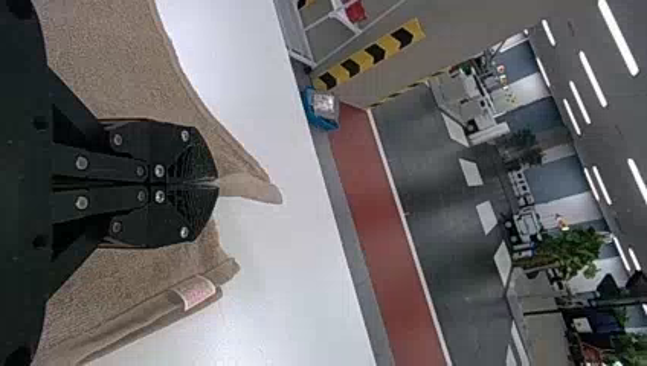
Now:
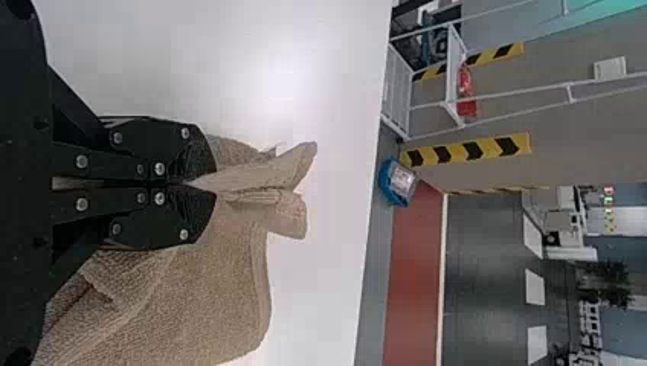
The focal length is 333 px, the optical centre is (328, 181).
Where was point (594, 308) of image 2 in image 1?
[520, 174]
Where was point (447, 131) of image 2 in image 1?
[347, 43]
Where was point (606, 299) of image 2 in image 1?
[526, 163]
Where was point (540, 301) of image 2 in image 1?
[479, 181]
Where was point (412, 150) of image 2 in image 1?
[323, 73]
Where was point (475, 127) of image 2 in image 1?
[370, 29]
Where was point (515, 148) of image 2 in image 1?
[410, 36]
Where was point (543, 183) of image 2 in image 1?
[445, 65]
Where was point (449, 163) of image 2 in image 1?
[360, 73]
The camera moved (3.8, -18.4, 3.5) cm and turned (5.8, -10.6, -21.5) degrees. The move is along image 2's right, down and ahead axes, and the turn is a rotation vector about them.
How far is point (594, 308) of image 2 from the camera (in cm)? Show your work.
Same point in image 1: (520, 174)
Lens distortion: small
Without the rotation = (520, 174) rotated by (-5.8, 10.6, 21.5) degrees = (596, 303)
Disparity in y = 303 - 308 = -5 px, too small to triangulate
Depth by eye ≈ 1050.0 cm
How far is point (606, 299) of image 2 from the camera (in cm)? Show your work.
Same point in image 1: (526, 163)
Lens distortion: small
Without the rotation = (526, 163) rotated by (-5.8, 10.6, 21.5) degrees = (607, 294)
Disparity in y = 294 - 299 = -5 px, too small to triangulate
Depth by eye ≈ 1039.2 cm
